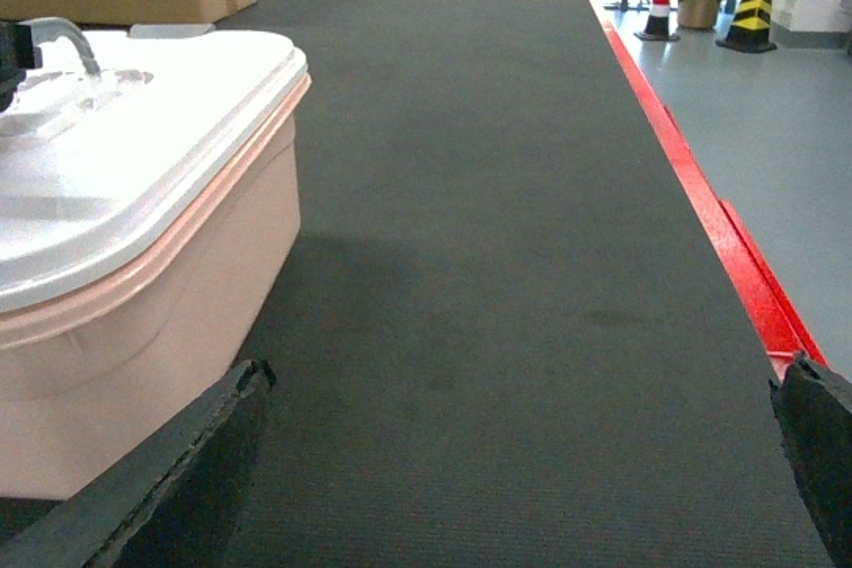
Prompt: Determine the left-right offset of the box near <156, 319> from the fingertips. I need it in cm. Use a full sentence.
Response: Measured left/right from the fingertips, the box near <156, 319> sits 14.9 cm to the left.

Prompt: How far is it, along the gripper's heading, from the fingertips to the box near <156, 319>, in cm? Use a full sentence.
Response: The fingertips would come level with the box near <156, 319> after a forward move of 14.5 cm.

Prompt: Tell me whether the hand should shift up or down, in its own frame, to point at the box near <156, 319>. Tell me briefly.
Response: Go down.

